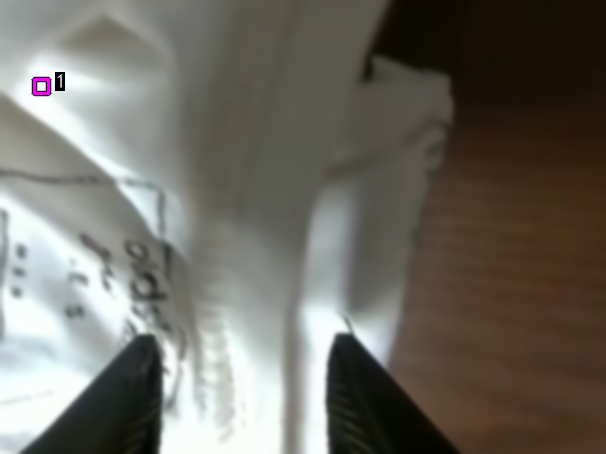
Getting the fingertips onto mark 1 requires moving 0.032 m left, 0.046 m up and 0.014 m forward.
